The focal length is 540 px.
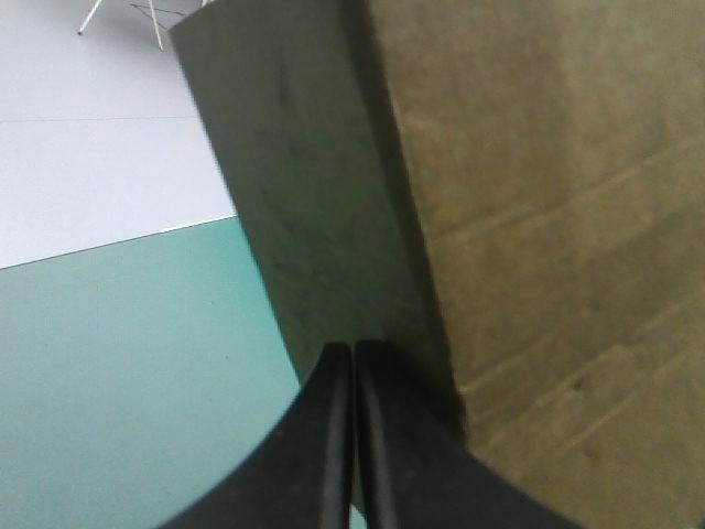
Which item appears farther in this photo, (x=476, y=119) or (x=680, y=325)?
(x=680, y=325)

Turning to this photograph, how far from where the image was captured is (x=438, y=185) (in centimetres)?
9.1

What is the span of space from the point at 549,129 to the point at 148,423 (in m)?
0.47

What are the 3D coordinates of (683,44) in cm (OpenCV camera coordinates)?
(6.8, -3.9, 11.2)

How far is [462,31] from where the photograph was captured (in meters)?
0.09

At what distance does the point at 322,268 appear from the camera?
0.428 ft

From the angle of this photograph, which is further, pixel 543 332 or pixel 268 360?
pixel 268 360

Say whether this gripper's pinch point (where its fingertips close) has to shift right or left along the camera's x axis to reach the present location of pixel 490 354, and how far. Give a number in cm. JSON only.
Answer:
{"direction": "right", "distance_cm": 2.6}

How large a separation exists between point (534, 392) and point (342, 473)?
5.7 centimetres

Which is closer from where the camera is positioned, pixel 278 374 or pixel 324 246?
pixel 324 246

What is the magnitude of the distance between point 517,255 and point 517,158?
0.02 meters

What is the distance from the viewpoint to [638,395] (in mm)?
132

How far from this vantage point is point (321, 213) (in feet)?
0.39

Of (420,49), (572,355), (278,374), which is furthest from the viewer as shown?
(278,374)

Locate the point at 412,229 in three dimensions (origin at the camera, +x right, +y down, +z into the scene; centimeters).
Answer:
(1.1, -0.1, 9.2)

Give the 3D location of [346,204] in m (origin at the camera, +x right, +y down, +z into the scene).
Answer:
(0.000, -0.006, 0.107)

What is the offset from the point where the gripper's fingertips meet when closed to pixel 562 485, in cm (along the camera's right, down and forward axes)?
(4.7, 2.5, 0.5)

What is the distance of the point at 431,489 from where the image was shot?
2.57 inches

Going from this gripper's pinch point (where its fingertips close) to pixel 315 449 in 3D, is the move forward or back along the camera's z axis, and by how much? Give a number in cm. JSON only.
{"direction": "back", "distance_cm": 4.4}

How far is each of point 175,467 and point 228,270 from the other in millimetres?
292

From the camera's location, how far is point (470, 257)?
0.10 meters

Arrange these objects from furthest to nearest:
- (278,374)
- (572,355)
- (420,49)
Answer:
(278,374), (572,355), (420,49)

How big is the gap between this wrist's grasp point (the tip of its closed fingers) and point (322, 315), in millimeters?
28

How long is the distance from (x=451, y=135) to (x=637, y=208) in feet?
0.17

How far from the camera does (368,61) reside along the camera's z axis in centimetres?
8.3

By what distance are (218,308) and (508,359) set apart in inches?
22.31

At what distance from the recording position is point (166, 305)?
0.61 meters
